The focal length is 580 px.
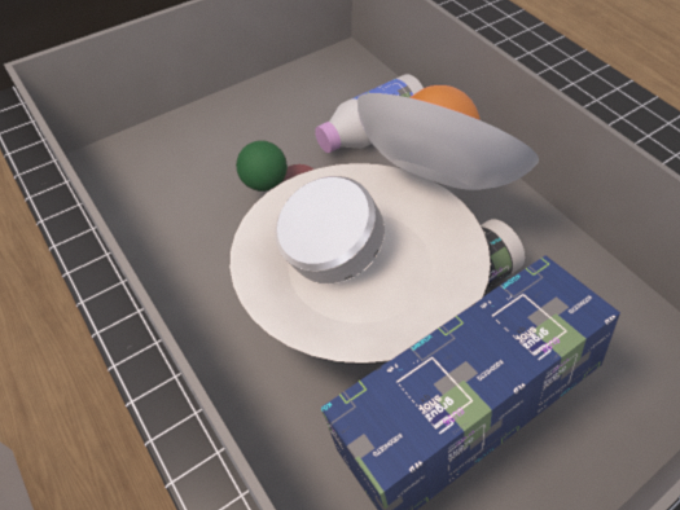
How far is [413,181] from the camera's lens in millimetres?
525

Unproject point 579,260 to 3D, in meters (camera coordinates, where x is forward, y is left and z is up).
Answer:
(0.553, -0.231, -0.006)

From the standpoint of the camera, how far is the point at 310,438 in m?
0.456

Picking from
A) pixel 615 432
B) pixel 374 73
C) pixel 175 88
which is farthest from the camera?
pixel 374 73

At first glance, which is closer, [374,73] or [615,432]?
[615,432]

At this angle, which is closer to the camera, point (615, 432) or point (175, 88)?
point (615, 432)

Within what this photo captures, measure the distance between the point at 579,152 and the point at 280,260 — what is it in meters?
0.292

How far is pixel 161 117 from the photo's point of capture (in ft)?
2.208

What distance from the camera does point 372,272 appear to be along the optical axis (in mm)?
479

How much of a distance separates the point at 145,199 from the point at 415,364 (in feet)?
1.163

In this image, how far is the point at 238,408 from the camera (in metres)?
0.471

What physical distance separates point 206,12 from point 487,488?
1.757 feet

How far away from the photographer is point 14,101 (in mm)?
693

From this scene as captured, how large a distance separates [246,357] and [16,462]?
100.6 centimetres

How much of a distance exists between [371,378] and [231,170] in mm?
328

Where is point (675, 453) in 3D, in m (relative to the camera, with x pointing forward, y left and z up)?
(0.447, -0.261, -0.155)

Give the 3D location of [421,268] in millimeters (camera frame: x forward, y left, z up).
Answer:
(481, -68, -11)

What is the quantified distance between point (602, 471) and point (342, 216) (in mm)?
278

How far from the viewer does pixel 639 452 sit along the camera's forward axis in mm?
447

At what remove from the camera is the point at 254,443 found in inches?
17.88

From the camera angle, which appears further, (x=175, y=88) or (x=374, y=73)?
(x=374, y=73)

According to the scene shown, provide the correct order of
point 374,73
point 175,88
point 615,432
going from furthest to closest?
point 374,73, point 175,88, point 615,432

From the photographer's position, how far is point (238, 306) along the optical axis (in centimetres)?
52.6
